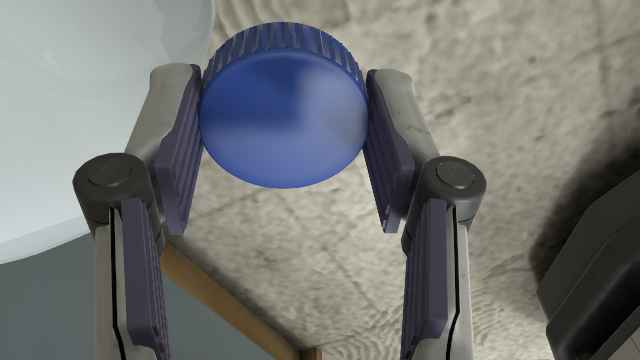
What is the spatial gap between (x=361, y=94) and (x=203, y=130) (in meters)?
0.046

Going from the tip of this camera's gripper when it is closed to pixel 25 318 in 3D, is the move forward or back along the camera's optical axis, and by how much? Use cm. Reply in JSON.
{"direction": "forward", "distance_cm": 14.0}

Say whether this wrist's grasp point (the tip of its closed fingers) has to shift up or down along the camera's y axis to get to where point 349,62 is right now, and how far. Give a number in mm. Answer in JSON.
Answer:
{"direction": "up", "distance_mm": 18}

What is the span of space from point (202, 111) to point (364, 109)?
4.5 centimetres

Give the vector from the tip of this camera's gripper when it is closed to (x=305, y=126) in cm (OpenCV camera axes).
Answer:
(0.6, 0.0, 0.0)

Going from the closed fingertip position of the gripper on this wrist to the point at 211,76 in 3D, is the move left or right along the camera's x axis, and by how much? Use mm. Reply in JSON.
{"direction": "left", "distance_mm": 19}

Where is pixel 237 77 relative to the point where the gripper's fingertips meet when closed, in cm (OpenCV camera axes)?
(-1.1, -1.1, -1.2)

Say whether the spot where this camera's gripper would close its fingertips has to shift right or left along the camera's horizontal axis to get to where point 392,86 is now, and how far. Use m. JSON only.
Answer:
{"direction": "right", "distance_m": 0.030}

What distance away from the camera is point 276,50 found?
0.119 m

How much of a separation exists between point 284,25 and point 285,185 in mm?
49

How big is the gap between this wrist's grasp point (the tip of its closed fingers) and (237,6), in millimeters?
231

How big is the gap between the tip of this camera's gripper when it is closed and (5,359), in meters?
0.231

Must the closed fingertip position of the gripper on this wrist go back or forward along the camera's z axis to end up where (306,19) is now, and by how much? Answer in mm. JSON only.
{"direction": "forward", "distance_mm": 210}

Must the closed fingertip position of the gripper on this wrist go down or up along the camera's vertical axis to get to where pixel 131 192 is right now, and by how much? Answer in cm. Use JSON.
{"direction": "down", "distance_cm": 1.8}

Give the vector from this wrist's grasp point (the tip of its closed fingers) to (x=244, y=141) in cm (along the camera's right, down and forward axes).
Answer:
(-1.2, 0.4, 0.2)

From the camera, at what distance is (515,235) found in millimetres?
531

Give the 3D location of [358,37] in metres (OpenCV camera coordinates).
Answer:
(0.029, -0.107, 0.354)

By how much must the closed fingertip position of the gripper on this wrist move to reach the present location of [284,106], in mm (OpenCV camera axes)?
(0, -5, -5)

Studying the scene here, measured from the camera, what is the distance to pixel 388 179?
11.6 centimetres

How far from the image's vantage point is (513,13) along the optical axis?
1.149 feet
